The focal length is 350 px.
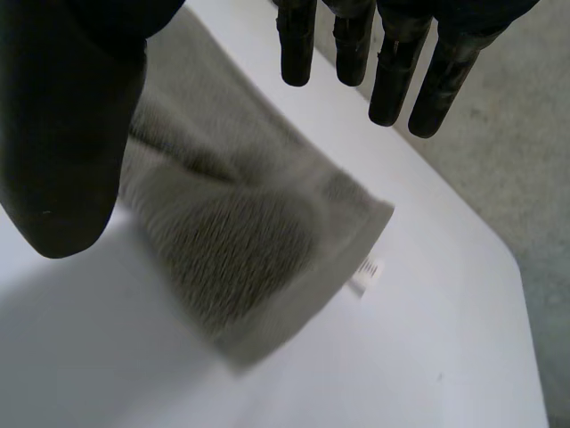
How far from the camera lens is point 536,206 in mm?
568

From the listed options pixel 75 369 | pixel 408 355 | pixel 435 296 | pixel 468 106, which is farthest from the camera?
pixel 468 106

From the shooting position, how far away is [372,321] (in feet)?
1.158

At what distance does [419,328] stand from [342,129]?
0.957 feet

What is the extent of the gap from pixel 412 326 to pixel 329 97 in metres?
0.353

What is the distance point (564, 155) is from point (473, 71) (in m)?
0.186

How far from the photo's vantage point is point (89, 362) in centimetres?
21.1

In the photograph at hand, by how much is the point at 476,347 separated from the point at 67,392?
42.2cm

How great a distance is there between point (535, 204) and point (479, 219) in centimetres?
8.5

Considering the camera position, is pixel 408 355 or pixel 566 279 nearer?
pixel 408 355

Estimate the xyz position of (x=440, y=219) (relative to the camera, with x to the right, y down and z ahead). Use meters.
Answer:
(0.245, 0.014, 0.541)

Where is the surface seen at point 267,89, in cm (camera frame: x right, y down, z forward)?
(-1.9, -16.3, 47.0)

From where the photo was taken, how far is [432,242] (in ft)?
1.642

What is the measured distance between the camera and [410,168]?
569 mm

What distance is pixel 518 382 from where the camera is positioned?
0.427m

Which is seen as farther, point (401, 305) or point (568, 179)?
point (568, 179)

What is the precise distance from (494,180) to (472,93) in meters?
0.149

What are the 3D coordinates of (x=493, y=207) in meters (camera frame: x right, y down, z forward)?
(0.364, -0.006, 0.598)

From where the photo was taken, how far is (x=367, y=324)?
1.137ft

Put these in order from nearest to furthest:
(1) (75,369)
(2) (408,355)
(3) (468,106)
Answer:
(1) (75,369) < (2) (408,355) < (3) (468,106)

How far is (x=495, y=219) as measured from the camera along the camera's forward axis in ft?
1.983

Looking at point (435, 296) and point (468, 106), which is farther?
point (468, 106)

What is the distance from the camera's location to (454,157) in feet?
1.948
